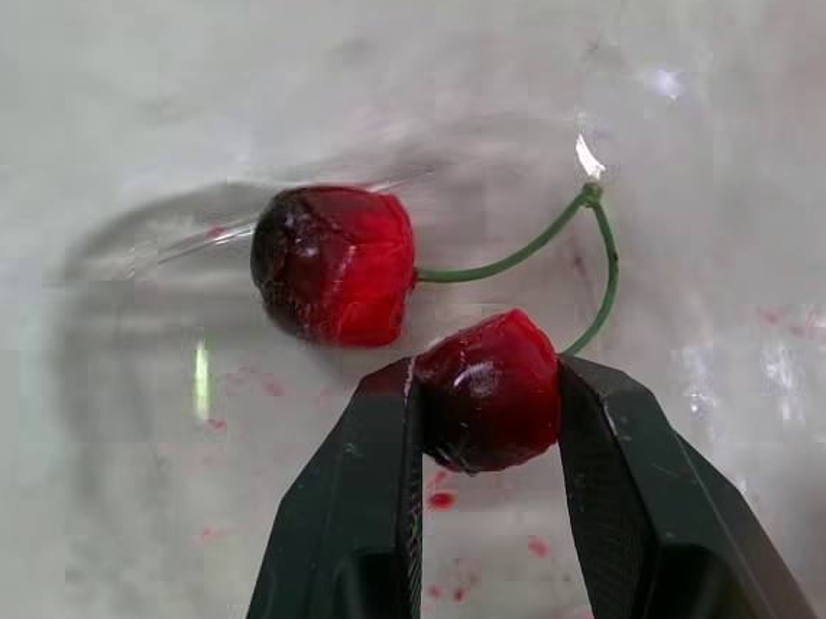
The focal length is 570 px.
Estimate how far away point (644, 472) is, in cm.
6.5
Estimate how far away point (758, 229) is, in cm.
11.7
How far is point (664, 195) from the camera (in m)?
0.117
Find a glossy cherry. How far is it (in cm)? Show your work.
Pixel: (479, 368)
Edges: (480, 323), (500, 471)
Apparent size = sqrt((500 - 480)**2 + (471 - 323)**2) = 149 px
Physical size ~ 2.5 cm
Depth = focal length * physical size / apparent size = 570 * 2.5 / 149 = 9.6 cm
